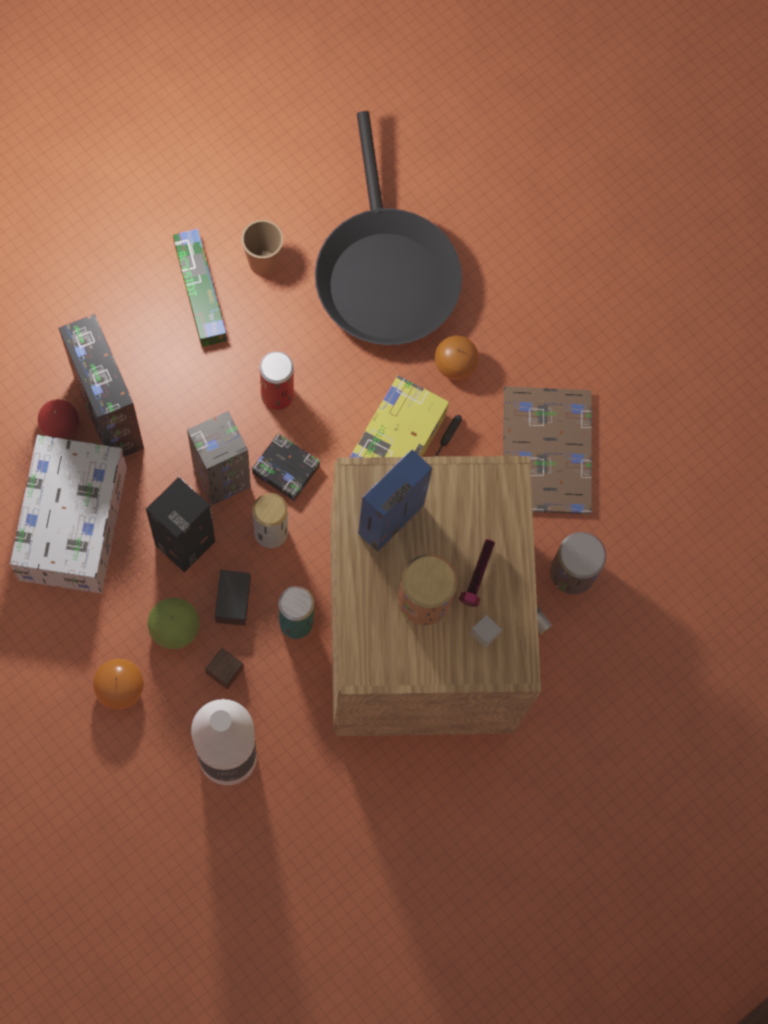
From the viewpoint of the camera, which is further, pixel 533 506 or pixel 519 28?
pixel 519 28

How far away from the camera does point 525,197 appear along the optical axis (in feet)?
10.577

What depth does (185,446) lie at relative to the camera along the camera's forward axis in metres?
3.074

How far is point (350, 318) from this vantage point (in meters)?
3.144

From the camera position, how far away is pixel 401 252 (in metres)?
3.181

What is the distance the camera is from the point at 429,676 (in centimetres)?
263.9

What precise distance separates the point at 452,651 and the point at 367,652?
11.7 centimetres

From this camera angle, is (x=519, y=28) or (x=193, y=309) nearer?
(x=193, y=309)

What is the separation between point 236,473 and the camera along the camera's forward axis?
2954 mm

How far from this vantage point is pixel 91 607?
2.994 meters

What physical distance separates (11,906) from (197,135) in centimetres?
129.5

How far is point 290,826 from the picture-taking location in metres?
2.913

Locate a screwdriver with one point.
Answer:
(450, 432)

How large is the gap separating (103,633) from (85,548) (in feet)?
0.491

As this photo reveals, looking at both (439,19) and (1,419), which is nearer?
(1,419)

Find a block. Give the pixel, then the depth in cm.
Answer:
[485,631], 263.0 cm

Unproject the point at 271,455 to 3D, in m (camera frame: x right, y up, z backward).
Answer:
(-0.178, 0.089, -3.048)

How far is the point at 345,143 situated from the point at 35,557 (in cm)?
89.1

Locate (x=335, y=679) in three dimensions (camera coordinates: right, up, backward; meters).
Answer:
(-0.070, -0.243, -2.794)
